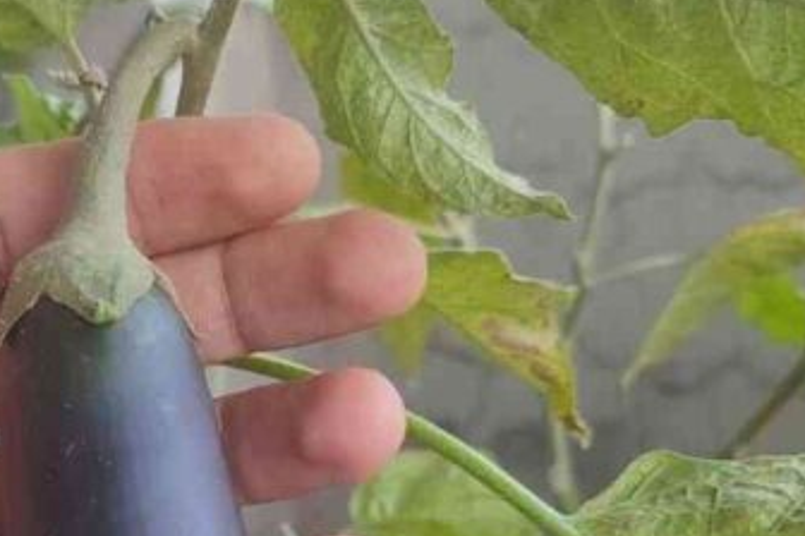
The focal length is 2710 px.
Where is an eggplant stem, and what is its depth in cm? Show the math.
Position in the image: (99, 204)
Edge pixels: (1, 348), (171, 20)
Size in pixels = √((171 − 1)² + (348 − 20)²) = 369 px
Actual size ≈ 6.2 cm
Distance from the camera = focal length × actual size / size in pixels = 2710 × 6.2 / 369 = 45.5 cm
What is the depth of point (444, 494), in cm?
65.9
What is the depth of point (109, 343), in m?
0.445
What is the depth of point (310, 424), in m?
0.551
